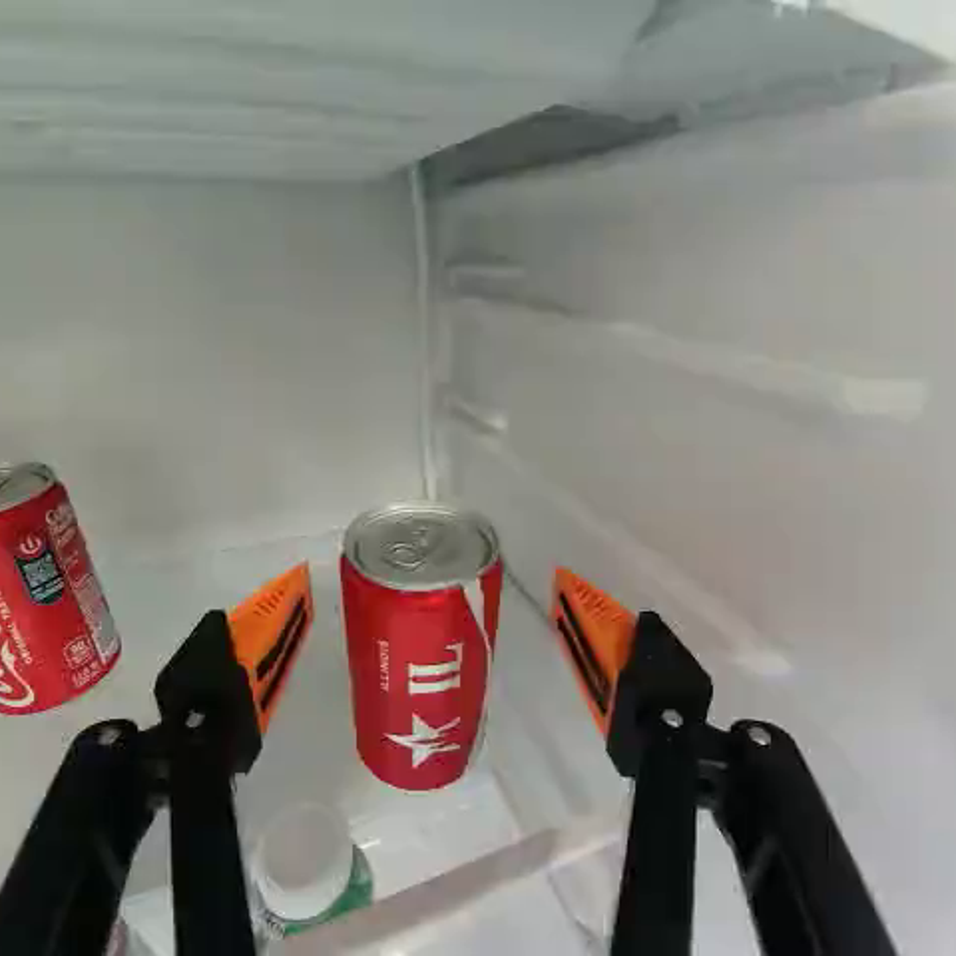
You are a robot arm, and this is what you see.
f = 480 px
What's the overall length of the red can near (419, 668)? Measure in metres. No need to be exact. Tell me briefly.
Around 0.11 metres long.
Does the red can near (419, 668) stretch wider than 0.04 metres? (yes/no)
Yes.
Camera-wise, the white cap near (305, 863) or the red can near (419, 668), which is closer? Answer in a sentence.
The closer one is the red can.
